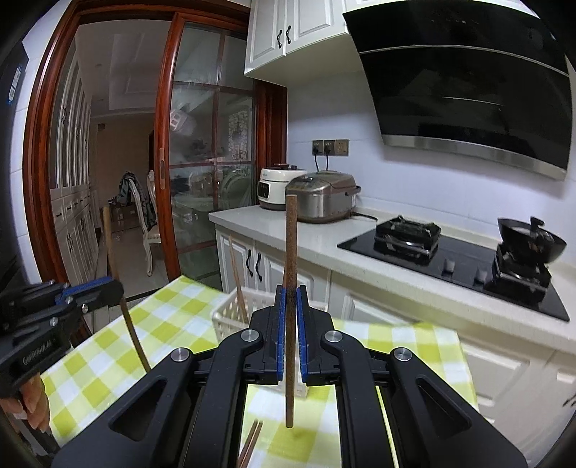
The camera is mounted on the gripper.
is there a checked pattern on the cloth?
yes, the cloth has a yellow and white checked pattern.
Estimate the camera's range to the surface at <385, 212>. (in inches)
41.0 inches
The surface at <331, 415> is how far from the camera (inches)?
10.1 inches
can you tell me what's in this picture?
it's a kitchen with white cabinets, a black hob and range hood, and a wood-framed glass door, with black gripper fingers and brown sticks in front over a yellow and white checked cloth.
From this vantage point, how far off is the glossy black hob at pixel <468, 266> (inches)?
19.7 inches
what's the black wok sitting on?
the right side of the black hob
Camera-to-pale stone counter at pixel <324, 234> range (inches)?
31.7 inches
